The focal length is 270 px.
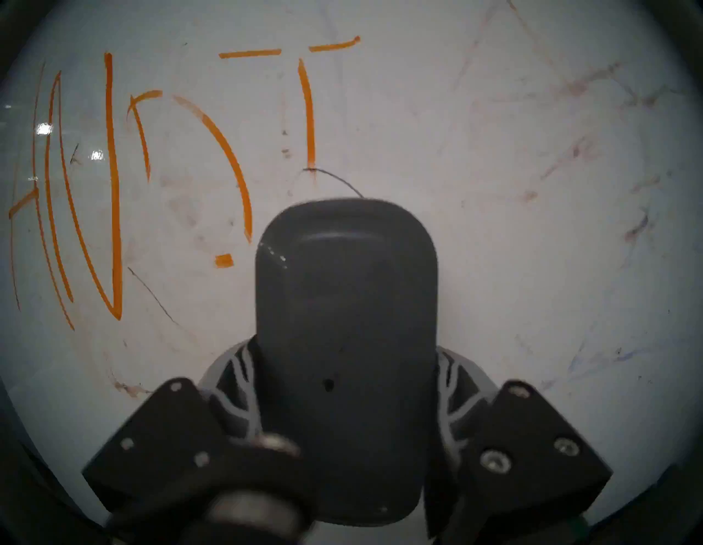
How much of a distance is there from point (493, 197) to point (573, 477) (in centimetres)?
8.9

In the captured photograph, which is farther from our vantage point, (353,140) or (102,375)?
(102,375)

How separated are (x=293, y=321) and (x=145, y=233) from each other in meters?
0.085

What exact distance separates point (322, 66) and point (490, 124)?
0.065m

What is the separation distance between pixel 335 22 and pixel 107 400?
234 millimetres

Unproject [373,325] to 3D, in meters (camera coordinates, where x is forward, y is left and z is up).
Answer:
(0.081, -0.008, -0.018)

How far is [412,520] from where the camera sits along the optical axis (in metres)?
0.137

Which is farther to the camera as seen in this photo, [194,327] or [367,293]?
[194,327]

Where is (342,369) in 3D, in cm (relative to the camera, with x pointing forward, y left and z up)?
(8.3, 0.2, -3.2)

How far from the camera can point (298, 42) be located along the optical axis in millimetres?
89

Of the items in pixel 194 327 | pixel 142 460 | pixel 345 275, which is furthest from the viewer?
pixel 194 327

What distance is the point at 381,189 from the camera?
9.9 cm

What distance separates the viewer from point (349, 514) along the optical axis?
8.8cm

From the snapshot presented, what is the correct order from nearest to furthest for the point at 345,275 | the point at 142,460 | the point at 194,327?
1. the point at 142,460
2. the point at 345,275
3. the point at 194,327

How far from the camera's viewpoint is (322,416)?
88 mm

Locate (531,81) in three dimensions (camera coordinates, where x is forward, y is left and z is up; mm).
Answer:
(85, -69, 70)

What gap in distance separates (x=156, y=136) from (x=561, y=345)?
0.198 meters

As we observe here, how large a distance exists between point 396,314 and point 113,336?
0.490 ft

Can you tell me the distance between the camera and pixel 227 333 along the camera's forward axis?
0.385 feet

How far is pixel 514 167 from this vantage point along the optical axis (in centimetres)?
9.3

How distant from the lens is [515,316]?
0.105 m

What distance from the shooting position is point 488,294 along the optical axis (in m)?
0.104

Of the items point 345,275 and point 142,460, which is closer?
point 142,460
